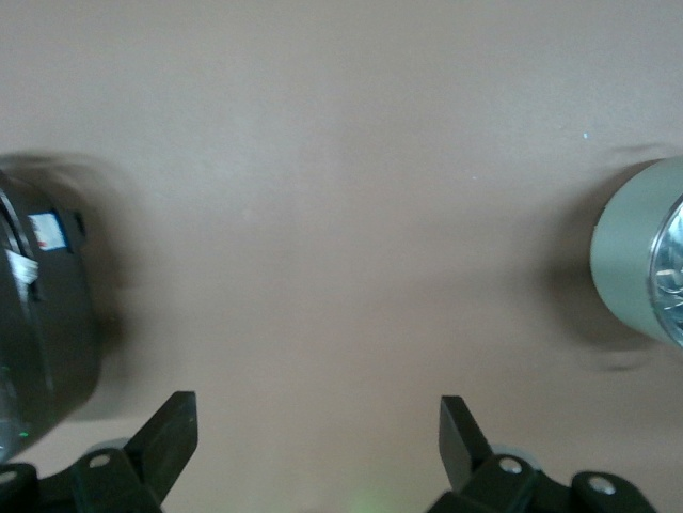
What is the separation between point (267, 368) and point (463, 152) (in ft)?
1.40

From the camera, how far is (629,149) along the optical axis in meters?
0.55

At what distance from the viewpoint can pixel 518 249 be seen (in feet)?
1.92

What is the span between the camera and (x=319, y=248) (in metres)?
0.60

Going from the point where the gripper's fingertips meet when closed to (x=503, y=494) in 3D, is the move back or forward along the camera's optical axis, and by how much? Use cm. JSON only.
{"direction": "back", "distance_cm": 7.0}

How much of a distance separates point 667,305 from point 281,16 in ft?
1.92

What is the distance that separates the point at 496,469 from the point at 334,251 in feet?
1.64

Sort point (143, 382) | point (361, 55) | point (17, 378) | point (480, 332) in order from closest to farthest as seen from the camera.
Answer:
point (17, 378)
point (361, 55)
point (480, 332)
point (143, 382)

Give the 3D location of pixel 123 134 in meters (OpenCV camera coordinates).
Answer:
(-0.313, -0.179, 0.579)

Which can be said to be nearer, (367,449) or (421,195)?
(421,195)

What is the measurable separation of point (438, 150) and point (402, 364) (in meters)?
0.32

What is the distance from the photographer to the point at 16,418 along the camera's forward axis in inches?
18.42

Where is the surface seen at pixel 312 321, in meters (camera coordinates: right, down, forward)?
(-0.049, 0.089, 0.616)

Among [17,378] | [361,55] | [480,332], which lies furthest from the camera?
[480,332]

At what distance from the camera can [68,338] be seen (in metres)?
0.53

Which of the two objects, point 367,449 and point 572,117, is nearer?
point 572,117

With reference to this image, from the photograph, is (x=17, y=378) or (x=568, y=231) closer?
(x=17, y=378)

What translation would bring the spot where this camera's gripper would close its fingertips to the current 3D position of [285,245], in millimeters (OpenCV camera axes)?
(-75, -85, 433)

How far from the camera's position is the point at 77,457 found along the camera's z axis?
676 millimetres

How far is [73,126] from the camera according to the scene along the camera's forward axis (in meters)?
0.58

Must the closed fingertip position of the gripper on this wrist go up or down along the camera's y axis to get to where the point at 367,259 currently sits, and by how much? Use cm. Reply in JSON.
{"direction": "up", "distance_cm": 6.5}

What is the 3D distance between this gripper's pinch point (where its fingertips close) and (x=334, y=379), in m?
0.48

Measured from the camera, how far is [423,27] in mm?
538

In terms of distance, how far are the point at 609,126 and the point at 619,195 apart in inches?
3.84

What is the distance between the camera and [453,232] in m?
0.58

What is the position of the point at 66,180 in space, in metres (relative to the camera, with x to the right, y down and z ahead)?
(-0.403, -0.117, 0.595)

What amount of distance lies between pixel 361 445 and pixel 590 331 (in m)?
0.39
